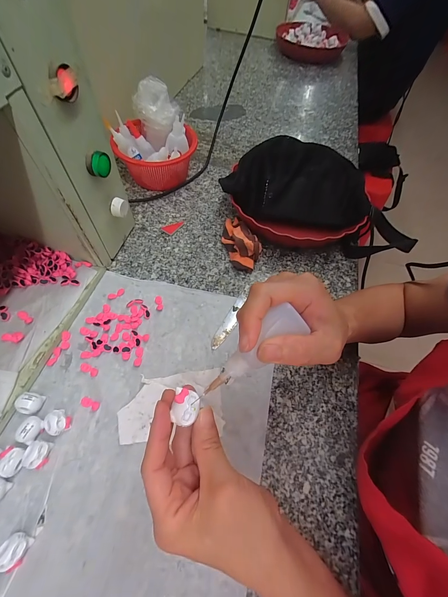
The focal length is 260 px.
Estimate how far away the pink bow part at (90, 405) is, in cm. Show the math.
Edges: (81, 399), (99, 408)
Actual span ≈ 2.3 cm
Span in pixels = √((99 - 81)² + (408 - 399)²) = 20 px
Depth = focal length × actual span / span in pixels = 260 × 2.3 / 20 = 29.9 cm
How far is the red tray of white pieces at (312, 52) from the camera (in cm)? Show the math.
Edges: (275, 34), (347, 43)
Actual span ≈ 24.8 cm
Span in pixels = √((347 - 275)² + (43 - 34)²) = 73 px
Depth = focal length × actual span / span in pixels = 260 × 24.8 / 73 = 88.3 cm
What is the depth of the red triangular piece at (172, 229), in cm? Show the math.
Edges: (161, 229), (184, 222)
Actual span ≈ 4.2 cm
Span in pixels = √((184 - 161)² + (229 - 222)²) = 24 px
Depth = focal length × actual span / span in pixels = 260 × 4.2 / 24 = 45.5 cm
